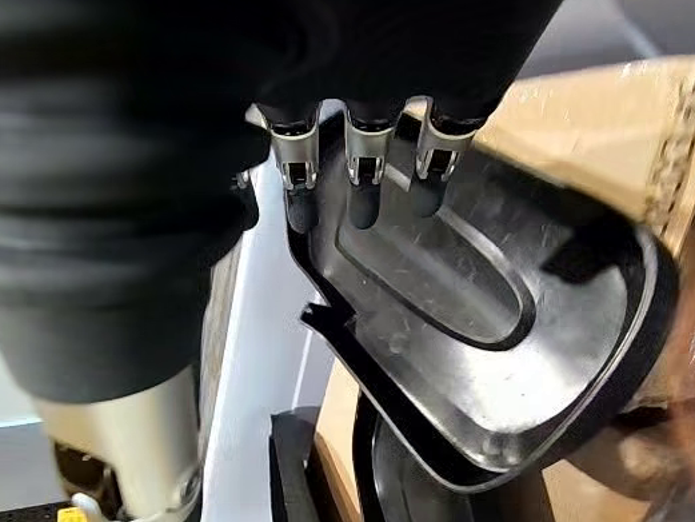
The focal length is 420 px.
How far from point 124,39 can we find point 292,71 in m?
0.024

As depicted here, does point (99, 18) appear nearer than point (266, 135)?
Yes

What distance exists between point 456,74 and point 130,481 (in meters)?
0.093

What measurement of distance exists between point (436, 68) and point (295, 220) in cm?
11.7

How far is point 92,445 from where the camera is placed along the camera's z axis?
0.220 ft

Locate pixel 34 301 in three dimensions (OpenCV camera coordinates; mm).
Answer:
(-39, 5, 52)

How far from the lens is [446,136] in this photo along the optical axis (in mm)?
130

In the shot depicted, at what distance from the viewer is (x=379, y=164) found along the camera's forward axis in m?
0.159

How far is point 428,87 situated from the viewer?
0.264ft

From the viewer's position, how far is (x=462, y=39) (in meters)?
0.070

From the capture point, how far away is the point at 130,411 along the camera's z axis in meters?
0.065

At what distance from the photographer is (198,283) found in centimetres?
6.2

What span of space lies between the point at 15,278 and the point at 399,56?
0.064 m

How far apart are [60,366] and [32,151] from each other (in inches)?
1.19

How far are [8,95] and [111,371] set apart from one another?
0.037 meters

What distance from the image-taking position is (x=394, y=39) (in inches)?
2.66

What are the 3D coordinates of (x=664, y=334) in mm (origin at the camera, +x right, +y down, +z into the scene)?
(114, 27, 150)

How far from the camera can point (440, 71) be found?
0.077 metres

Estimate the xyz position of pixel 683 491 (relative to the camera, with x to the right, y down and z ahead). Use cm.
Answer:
(16.8, 11.5, 20.2)

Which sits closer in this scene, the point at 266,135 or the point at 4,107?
the point at 4,107
